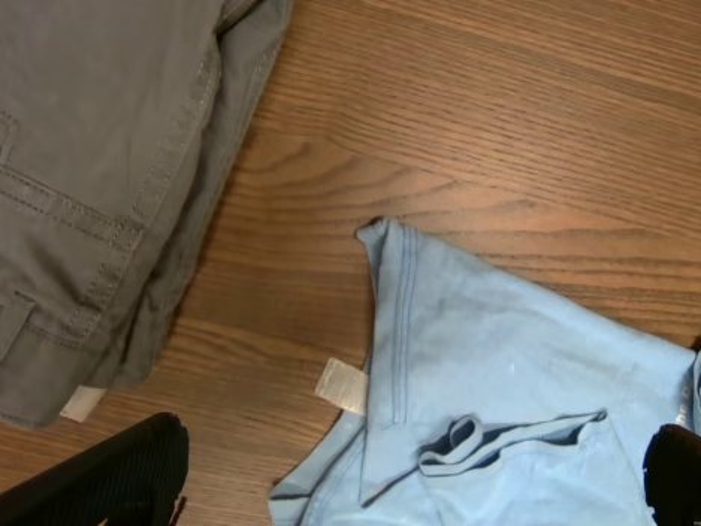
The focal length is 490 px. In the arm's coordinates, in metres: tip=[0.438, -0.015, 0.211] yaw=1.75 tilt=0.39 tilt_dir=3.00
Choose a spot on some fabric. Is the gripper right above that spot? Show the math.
Fabric: pixel (94, 114)
Going straight down, the gripper lands at: (376, 296)
Gap right in the image ≈ -0.119 m
Gap up in the image ≈ 0.089 m
Image right, in the arm's axes = (cos(yaw), sin(yaw)) = (cos(1.75), sin(1.75)) = (-0.178, 0.984)
Image up, in the arm's axes = (-sin(yaw), cos(yaw)) = (-0.984, -0.178)
Move = gap right * image right + gap up * image up = -0.119 * (-0.178, 0.984) + 0.089 * (-0.984, -0.178) = (-0.066, -0.133) m
New position = tip + move = (0.438, -0.015) + (-0.066, -0.133) = (0.372, -0.148) m
Distance to move = sqrt((-0.066)^2 + (-0.133)^2) = 0.148 m
Lined up (within 0.02 m)? 0.148 >= 0.02, so no
